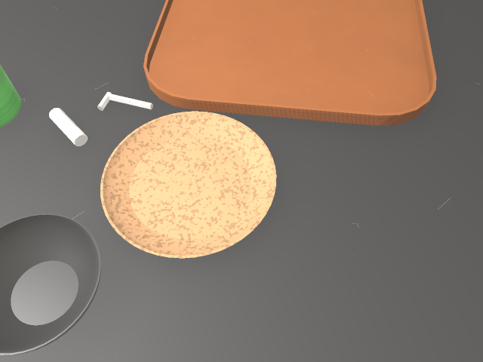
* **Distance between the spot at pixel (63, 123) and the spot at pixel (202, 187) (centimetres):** 15.7
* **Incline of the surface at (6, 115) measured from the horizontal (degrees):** 88
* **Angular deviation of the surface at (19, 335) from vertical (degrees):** 51
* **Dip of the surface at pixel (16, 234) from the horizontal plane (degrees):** 58
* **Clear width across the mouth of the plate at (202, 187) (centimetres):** 15.4
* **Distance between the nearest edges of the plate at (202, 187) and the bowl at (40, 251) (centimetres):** 2.3
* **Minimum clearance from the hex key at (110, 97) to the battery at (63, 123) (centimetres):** 3.0
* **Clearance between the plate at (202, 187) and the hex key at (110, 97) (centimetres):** 2.8
